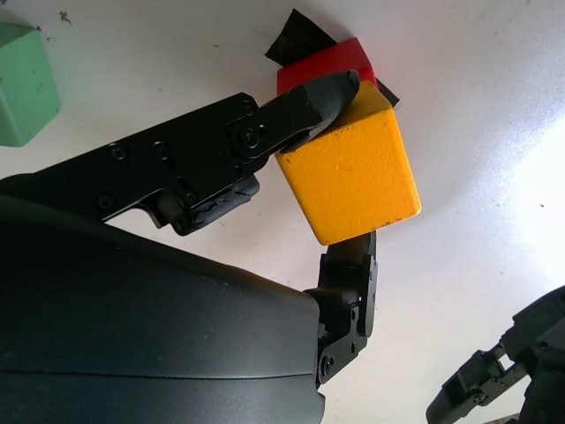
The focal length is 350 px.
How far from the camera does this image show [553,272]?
1.161 feet

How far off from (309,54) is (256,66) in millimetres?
32

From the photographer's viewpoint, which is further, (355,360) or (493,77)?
(355,360)

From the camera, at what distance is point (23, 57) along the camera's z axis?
0.177 meters

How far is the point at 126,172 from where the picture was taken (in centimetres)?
7.6

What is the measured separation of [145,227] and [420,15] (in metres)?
0.242

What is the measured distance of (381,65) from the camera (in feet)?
0.685

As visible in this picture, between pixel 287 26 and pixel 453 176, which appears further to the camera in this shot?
pixel 453 176

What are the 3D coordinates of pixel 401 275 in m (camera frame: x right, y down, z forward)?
(0.112, 0.063, 0.350)

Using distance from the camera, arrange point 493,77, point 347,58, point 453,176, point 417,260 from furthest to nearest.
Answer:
point 417,260, point 453,176, point 493,77, point 347,58

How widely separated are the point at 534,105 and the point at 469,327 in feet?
0.955

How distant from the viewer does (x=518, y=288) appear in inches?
14.59

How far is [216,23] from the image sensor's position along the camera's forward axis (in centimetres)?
19.0

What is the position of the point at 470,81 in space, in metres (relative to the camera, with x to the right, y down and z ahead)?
(0.115, -0.083, 0.218)

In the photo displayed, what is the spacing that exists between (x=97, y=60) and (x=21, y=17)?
0.039m

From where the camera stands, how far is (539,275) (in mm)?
357

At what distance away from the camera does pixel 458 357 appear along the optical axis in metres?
0.475

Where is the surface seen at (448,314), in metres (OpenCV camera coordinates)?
(0.185, 0.117, 0.400)

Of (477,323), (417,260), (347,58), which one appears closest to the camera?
(347,58)

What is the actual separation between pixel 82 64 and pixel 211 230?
0.151 metres

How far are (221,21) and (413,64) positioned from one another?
0.380 feet

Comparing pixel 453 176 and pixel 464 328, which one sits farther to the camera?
pixel 464 328

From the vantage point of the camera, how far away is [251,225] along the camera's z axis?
0.297 metres
